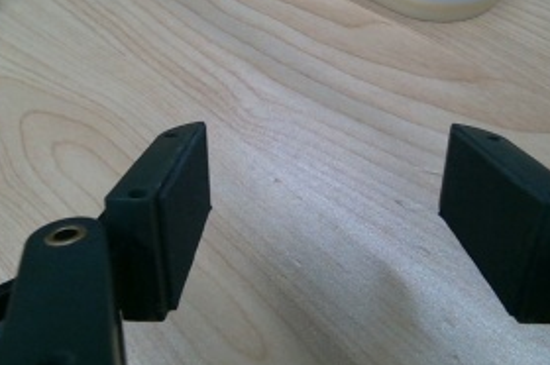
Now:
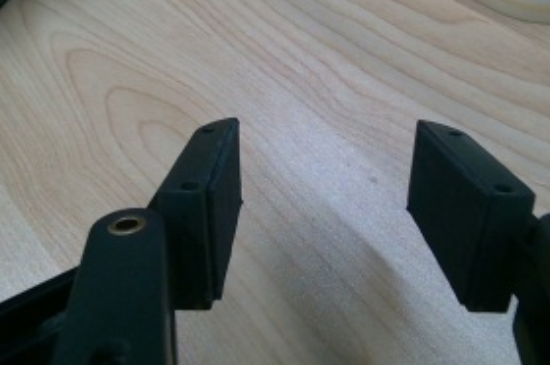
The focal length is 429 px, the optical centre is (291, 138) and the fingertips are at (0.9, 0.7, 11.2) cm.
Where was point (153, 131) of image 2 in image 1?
[66, 151]
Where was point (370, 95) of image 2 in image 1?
[276, 101]
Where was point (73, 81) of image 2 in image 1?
out of view
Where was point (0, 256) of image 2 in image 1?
out of view
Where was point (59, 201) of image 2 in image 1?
out of view
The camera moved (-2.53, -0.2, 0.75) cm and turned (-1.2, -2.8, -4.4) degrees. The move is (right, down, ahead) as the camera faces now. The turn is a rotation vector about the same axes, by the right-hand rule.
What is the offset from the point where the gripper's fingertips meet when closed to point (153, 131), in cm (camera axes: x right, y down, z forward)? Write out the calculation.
Match in image 1: (66, 151)
Lens distortion: small
With the camera's turn undone = (66, 151) rotated by (1.2, 2.8, 4.4) degrees = (92, 126)
Disparity in x = 92 - 153 = -61 px
Pixels from centre = 92 - 291 = -199 px
Depth = (focal length · move right - pixels from centre · move ahead) / disparity = (429 · (-2.53) - (-199) · 0.75) / (-61) = (-1085.37 - (-149.25)) / (-61) = -936.12 / (-61) = 15.3 cm
Right of the camera = (x - centre x) · depth / focal length = (153 - 291) · 15.3 / 429 = -4.9 cm
Down from the camera = (y - centre y) · depth / focal length = (131 - 138) · 15.3 / 429 = -0.2 cm
From the fingertips = (right, down, depth) - fingertips = (-4.9, -0.2, 15.3) - (0.9, 0.7, 11.2) = (-5.8, -0.9, 4.1) cm
Between the fingers? no
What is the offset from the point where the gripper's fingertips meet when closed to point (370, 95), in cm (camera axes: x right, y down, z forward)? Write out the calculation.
Match in image 1: (276, 101)
Lens distortion: small
With the camera's turn undone = (276, 101) rotated by (1.2, 2.8, 4.4) degrees = (300, 92)
Disparity in x = 300 - 370 = -70 px
Pixels from centre = 300 - 291 = 9 px
Depth = (focal length · move right - pixels from centre · move ahead) / disparity = (429 · (-2.53) - 9 · 0.75) / (-70) = (-1085.37 - 6.75) / (-70) = -1092.12 / (-70) = 15.6 cm
Right of the camera = (x - centre x) · depth / focal length = (370 - 291) · 15.6 / 429 = 2.9 cm
Down from the camera = (y - centre y) · depth / focal length = (95 - 138) · 15.6 / 429 = -1.6 cm
From the fingertips = (right, down, depth) - fingertips = (2.9, -1.6, 15.6) - (0.9, 0.7, 11.2) = (2.0, -2.3, 4.4) cm
Between the fingers? no
